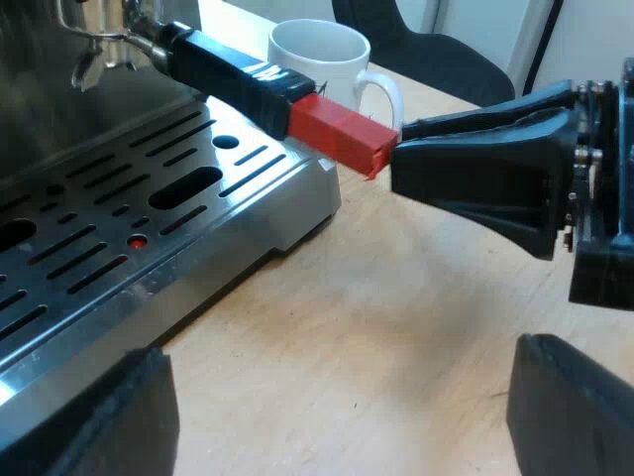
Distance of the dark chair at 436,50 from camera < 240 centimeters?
yep
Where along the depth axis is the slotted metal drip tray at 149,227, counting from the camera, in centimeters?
Close to 34.4 centimeters.
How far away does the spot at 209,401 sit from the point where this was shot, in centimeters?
Approximately 32.9 centimeters.
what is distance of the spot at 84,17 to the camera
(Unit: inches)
About 11.2 inches.
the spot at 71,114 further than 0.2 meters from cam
yep
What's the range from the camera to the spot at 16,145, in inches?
Its depth is about 13.9 inches.
